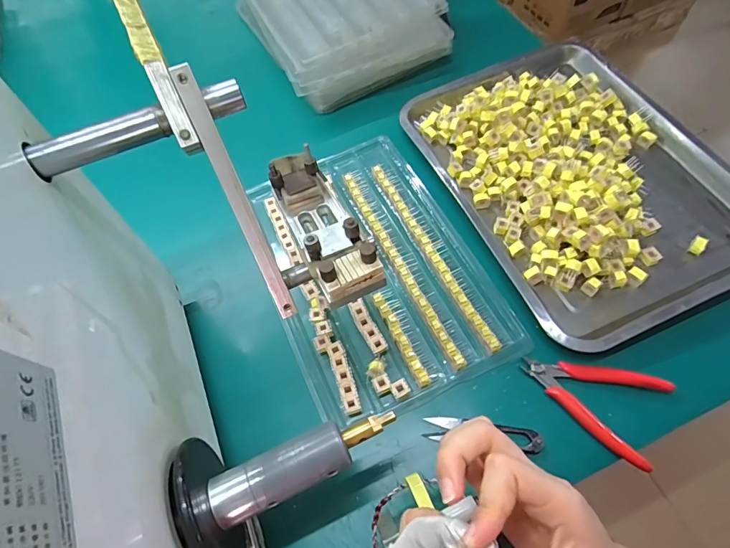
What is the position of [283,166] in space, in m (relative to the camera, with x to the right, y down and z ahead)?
(-0.064, -0.084, 0.334)

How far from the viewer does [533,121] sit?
1.646 feet

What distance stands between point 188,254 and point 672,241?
1.740ft

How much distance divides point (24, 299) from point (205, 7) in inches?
29.11

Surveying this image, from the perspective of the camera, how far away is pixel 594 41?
4.985ft

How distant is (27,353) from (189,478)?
4.70 inches

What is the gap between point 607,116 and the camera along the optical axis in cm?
51.3

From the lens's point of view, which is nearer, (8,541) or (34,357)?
(8,541)

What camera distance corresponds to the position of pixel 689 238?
447 mm

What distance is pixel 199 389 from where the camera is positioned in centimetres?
37.6

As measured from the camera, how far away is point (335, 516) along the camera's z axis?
356 mm

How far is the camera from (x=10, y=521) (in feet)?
0.446

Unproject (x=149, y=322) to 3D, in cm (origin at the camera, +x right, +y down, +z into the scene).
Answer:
(-16.3, 3.7, 32.4)

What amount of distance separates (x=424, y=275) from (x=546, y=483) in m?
0.263

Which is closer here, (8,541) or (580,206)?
(8,541)

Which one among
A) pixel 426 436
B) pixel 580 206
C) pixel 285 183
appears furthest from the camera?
pixel 580 206

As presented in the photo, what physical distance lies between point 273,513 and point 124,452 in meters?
0.172

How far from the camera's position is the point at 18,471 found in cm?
14.7

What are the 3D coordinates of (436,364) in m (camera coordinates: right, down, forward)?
(0.069, 0.087, 0.414)

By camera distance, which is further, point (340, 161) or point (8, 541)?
point (340, 161)

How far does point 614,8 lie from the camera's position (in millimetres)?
1437

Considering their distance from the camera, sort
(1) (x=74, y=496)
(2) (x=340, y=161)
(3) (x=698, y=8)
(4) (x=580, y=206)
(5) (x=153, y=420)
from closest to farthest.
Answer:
(1) (x=74, y=496), (5) (x=153, y=420), (4) (x=580, y=206), (2) (x=340, y=161), (3) (x=698, y=8)

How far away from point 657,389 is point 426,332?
0.209 meters
